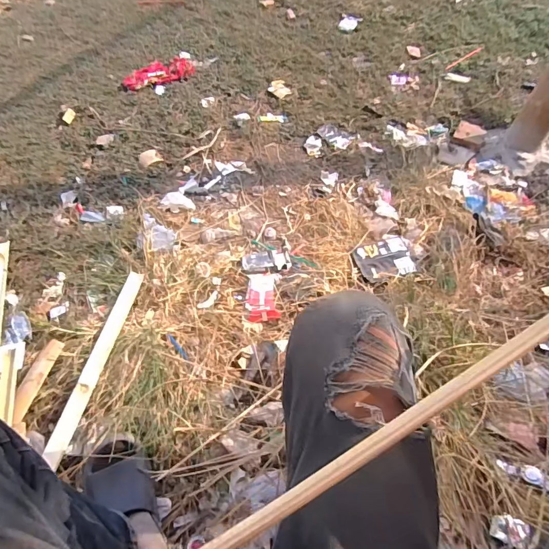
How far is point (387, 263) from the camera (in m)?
1.043
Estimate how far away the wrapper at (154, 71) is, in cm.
150.9
